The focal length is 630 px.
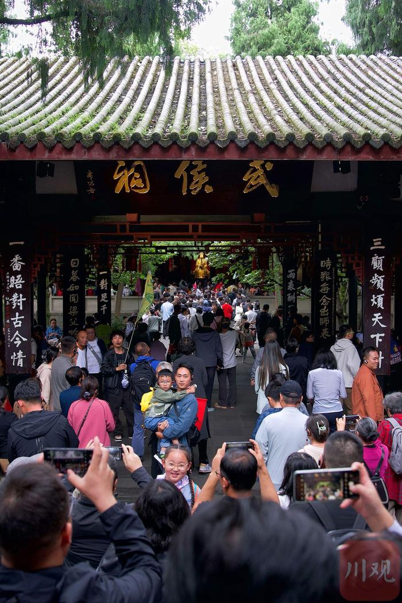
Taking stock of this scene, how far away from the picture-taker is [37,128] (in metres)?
7.36

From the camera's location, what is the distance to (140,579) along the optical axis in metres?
2.14

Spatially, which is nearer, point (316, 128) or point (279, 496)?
point (279, 496)

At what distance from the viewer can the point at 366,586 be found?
1871mm

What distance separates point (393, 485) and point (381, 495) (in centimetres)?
144

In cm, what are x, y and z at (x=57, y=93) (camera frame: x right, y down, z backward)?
(-222, -321, -965)

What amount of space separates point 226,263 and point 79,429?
18.2 meters

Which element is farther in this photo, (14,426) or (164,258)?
(164,258)

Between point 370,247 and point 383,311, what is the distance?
2.96 ft

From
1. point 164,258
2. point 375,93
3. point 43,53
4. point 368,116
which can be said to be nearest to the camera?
point 43,53

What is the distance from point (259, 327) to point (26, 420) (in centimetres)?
1109

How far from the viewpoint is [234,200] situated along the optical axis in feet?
30.9

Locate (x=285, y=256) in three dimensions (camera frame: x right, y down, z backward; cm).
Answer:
(216, -115, -1595)

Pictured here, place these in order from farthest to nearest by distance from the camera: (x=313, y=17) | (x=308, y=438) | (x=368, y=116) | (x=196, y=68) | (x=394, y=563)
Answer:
(x=313, y=17) → (x=196, y=68) → (x=368, y=116) → (x=308, y=438) → (x=394, y=563)

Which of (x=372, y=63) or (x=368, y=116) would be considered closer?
(x=368, y=116)

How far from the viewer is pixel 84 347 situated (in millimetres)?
9820

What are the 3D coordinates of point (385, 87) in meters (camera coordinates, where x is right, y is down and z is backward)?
(3.02, -3.51, -10.26)

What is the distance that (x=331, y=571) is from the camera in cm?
168

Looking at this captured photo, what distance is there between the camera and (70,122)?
7.81m

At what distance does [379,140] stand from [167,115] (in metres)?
2.89

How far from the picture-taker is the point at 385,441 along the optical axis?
5.36 m

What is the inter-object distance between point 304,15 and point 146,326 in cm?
2175

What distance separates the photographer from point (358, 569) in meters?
1.88
